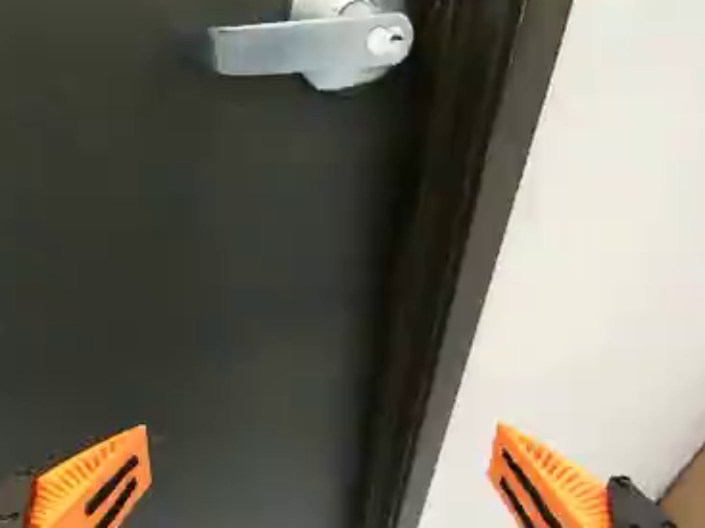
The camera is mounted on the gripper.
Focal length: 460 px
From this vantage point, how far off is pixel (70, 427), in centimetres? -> 41.4 centimetres
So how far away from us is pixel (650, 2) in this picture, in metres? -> 0.360 metres
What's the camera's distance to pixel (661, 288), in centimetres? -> 55.3 centimetres
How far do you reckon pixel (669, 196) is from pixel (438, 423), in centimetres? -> 31.3 centimetres
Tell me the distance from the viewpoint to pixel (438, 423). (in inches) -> 19.8 inches
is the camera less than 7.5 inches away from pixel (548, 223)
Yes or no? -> no
